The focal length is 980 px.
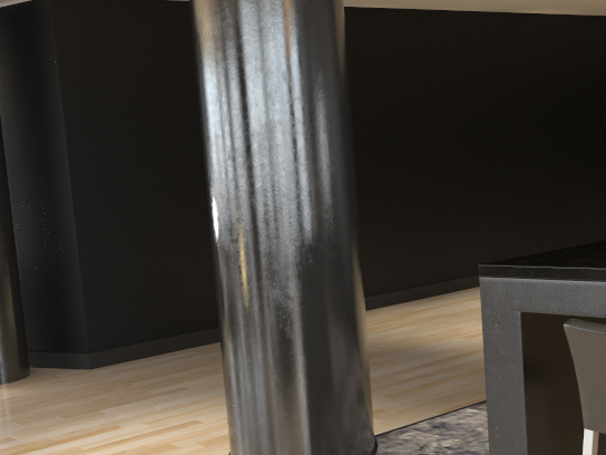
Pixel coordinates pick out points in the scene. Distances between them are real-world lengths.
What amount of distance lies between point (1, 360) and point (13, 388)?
290mm

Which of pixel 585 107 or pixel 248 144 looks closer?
pixel 248 144

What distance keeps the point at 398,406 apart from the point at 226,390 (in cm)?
192

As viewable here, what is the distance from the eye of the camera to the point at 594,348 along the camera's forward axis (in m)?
2.30

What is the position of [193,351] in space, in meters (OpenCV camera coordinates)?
(-0.86, 0.98, 7.64)

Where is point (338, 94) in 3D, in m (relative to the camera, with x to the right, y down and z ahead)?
(0.13, -0.48, 3.66)

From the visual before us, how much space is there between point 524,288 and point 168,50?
562 cm

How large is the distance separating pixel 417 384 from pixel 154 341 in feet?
8.02

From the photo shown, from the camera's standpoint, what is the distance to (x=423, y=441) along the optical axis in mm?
3998

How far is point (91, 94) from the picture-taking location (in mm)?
7277

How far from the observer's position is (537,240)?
10775mm

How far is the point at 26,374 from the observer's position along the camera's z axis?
7.09 metres

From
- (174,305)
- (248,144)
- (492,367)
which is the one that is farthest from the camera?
(174,305)

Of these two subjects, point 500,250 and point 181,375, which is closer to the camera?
point 181,375

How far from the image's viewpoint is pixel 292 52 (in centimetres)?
348

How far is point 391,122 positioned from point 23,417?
15.8 feet

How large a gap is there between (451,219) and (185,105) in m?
3.28

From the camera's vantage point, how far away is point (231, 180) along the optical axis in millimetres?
3546

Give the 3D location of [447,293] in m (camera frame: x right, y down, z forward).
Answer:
(1.41, 0.66, 9.79)

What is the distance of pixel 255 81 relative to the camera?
11.4ft

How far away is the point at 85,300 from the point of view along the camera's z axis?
7.21 meters

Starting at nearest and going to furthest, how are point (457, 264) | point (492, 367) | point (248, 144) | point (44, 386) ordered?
point (492, 367), point (248, 144), point (44, 386), point (457, 264)

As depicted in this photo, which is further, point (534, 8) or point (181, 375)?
point (534, 8)
